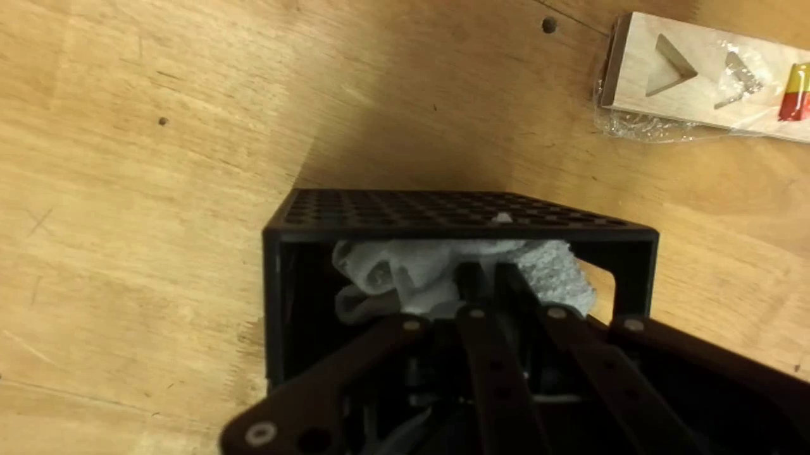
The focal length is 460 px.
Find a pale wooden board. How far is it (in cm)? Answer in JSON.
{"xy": [690, 102], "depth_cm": 28.2}
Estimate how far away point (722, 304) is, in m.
0.336
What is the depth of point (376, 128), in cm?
26.9
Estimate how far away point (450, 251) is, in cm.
16.9
